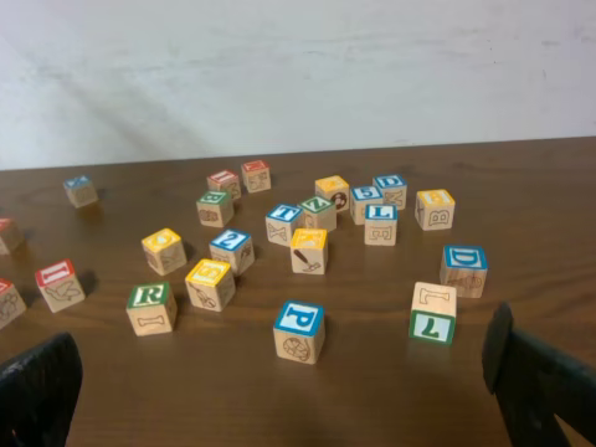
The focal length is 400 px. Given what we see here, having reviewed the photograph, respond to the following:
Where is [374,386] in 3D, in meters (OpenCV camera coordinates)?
(0.051, 0.110, 0.273)

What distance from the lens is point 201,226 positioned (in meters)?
0.457

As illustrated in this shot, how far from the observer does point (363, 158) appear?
587 mm

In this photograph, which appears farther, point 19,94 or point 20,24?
point 19,94

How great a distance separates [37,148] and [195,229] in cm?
37.5

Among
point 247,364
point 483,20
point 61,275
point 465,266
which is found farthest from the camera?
point 483,20

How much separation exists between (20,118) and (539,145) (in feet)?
2.547

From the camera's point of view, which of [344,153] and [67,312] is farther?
[344,153]

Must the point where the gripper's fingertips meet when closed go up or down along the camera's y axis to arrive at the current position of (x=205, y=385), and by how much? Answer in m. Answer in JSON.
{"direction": "down", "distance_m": 0.080}

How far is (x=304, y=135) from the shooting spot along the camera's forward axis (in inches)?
23.84

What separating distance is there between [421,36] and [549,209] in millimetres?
268

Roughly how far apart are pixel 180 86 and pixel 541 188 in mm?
488

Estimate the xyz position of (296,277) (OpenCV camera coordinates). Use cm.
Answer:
(-0.2, 5.0, 37.3)

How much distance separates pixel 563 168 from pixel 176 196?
0.494 metres

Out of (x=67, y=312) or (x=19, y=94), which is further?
(x=19, y=94)

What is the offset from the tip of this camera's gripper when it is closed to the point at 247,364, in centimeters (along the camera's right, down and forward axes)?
(-3.2, 6.9, 19.8)

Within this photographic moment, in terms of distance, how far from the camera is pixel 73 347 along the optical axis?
9.0cm

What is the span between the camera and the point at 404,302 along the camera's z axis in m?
0.339

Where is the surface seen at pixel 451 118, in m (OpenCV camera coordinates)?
(0.219, -0.151, 0.587)

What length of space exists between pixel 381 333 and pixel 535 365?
0.780 feet

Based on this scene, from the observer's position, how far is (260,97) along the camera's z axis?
0.576m

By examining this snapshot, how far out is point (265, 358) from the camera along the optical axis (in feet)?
0.977

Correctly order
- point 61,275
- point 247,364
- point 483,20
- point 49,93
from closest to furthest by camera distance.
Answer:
point 247,364, point 61,275, point 483,20, point 49,93

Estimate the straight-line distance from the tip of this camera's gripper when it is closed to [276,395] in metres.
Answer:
0.195

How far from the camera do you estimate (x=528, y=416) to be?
87mm

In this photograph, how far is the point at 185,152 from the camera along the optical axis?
2.049ft

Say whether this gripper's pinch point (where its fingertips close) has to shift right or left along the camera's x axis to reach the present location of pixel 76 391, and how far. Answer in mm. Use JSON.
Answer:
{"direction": "left", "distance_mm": 47}
